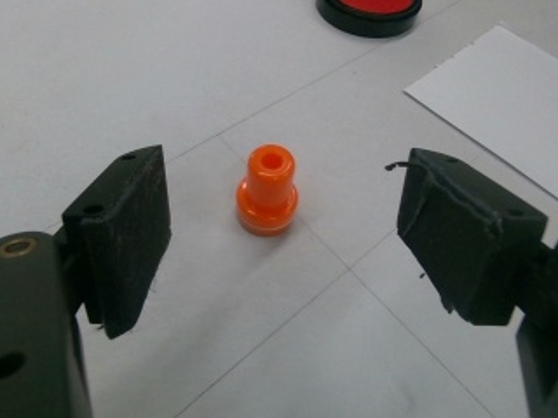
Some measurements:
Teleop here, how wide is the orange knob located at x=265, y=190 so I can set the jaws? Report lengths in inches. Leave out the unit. 0.9
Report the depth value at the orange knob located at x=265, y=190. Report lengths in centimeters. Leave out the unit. 14.1
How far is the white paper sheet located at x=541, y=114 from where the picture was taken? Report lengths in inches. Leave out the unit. 8.2
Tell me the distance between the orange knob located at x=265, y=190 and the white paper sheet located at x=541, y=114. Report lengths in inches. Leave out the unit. 6.9
